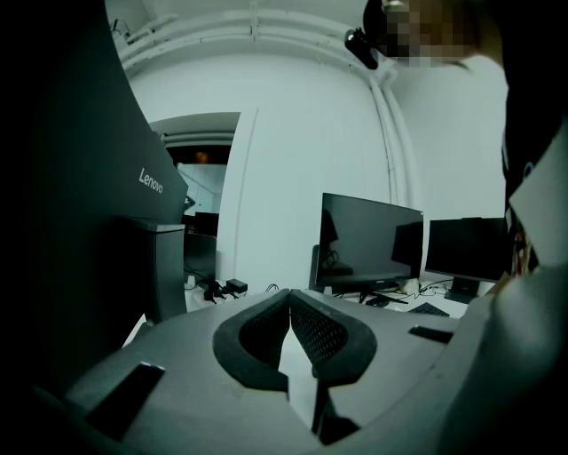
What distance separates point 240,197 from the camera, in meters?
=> 0.661
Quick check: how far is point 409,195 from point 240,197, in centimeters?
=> 116.8
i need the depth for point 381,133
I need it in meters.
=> 0.820
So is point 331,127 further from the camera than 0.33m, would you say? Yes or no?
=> yes
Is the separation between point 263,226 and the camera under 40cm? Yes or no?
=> no
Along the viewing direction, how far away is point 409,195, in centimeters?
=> 78.6
